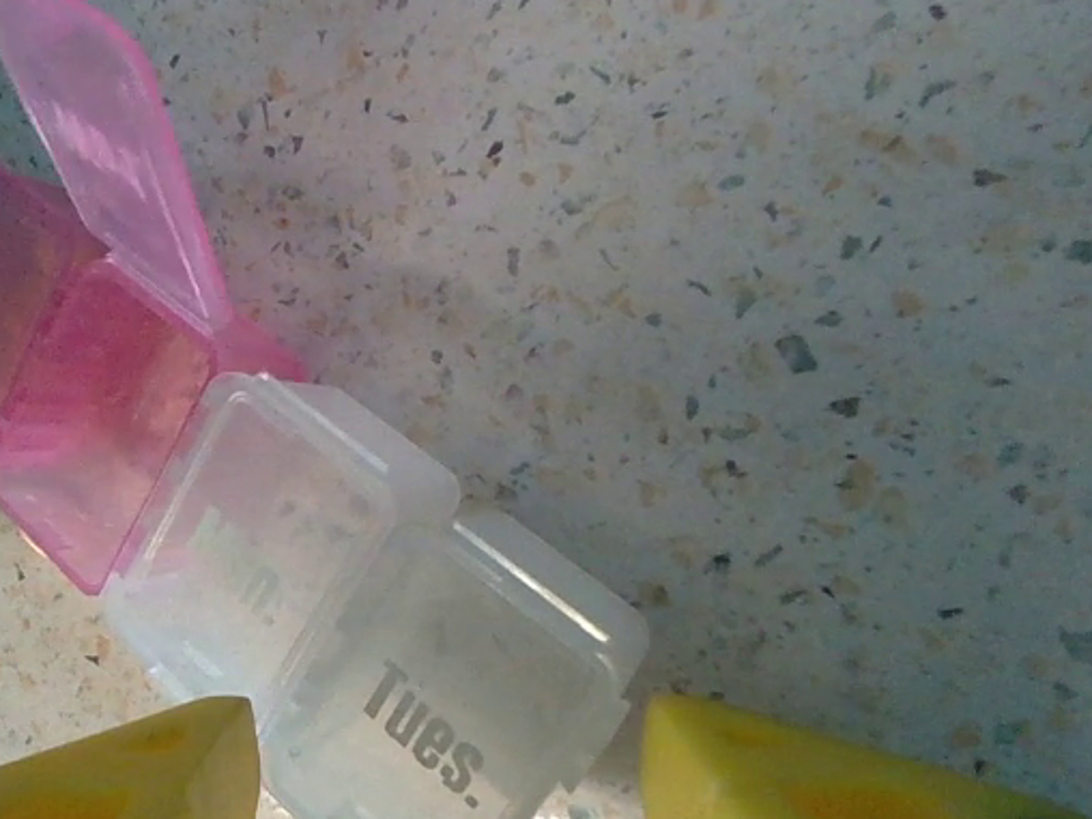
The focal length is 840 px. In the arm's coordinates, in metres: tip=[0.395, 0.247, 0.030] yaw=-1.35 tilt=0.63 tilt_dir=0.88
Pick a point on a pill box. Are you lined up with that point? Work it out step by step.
Pill box: pixel (282, 547)
Spot straight below the gripper: (447, 738)
Gap right in the image: about -0.018 m
Gap up in the image: about 0.021 m
Image right, in the arm's axes = (cos(yaw), sin(yaw)) = (cos(-1.35), sin(-1.35)) = (0.219, -0.976)
Image up, in the arm's axes = (-sin(yaw), cos(yaw)) = (0.976, 0.219)
Move = gap right * image right + gap up * image up = -0.018 * (0.219, -0.976) + 0.021 * (0.976, 0.219) = (0.017, 0.022) m
New position = tip + move = (0.395, 0.247) + (0.017, 0.022) = (0.412, 0.269) m
Distance to move = sqrt(0.017^2 + 0.022^2) = 0.028 m
Lined up (within 0.02 m)? 0.028 >= 0.02, so no
